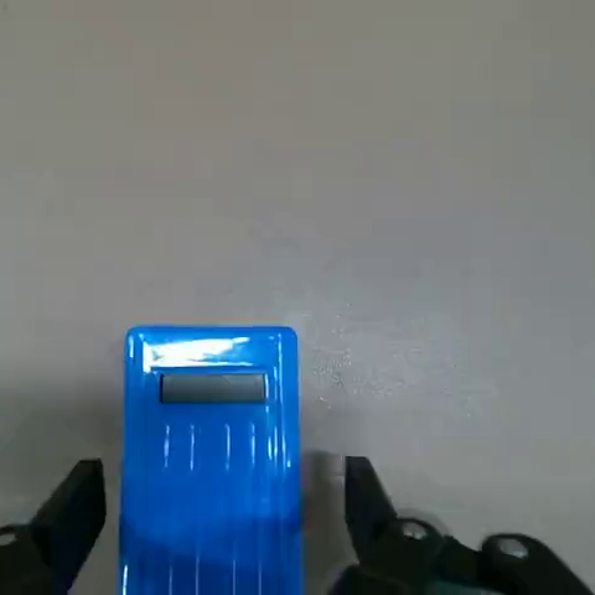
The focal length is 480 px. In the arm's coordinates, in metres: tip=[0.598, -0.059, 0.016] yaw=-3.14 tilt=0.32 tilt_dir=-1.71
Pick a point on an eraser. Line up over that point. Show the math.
Eraser: at (211, 410)
Spot straight below the gripper: (228, 467)
Gap right in the image ≈ -0.004 m
Gap up in the image ≈ 0.019 m
Image right, in the arm's axes = (cos(yaw), sin(yaw)) = (cos(-3.14), sin(-3.14)) = (-1.000, -0.002)
Image up, in the arm's axes = (-sin(yaw), cos(yaw)) = (0.002, -1.000)
Move = gap right * image right + gap up * image up = -0.004 * (-1.000, -0.002) + 0.019 * (0.002, -1.000) = (0.004, -0.019) m
Target = tip + move = (0.598, -0.059) + (0.004, -0.019) = (0.602, -0.078) m
Length of the move = sqrt(0.004^2 + (-0.019)^2) = 0.019 m
Lined up already (within 0.02 m)? 0.019 < 0.02, so yes
